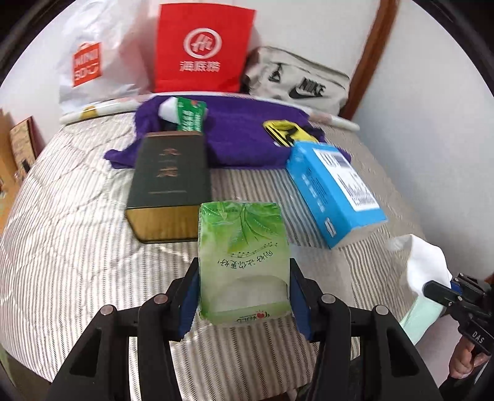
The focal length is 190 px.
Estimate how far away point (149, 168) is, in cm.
16.3
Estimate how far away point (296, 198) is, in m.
0.271
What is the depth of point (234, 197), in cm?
24.8
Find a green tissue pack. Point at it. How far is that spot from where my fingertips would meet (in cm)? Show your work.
Where the fingertips would meet: pixel (243, 263), depth ~ 13.1 cm
Green tissue pack: pixel (244, 265), depth ~ 10.4 cm
Ahead = object depth - fingertip depth = 10.4 - 13.1 = -2.7 cm
Right of the fingertips ~ 0.1 cm
Down from the fingertips ~ -0.6 cm
Distance = sqrt(ahead**2 + right**2 + down**2) = sqrt((-2.7)**2 + 0.1**2 + (-0.6)**2) = 2.8 cm
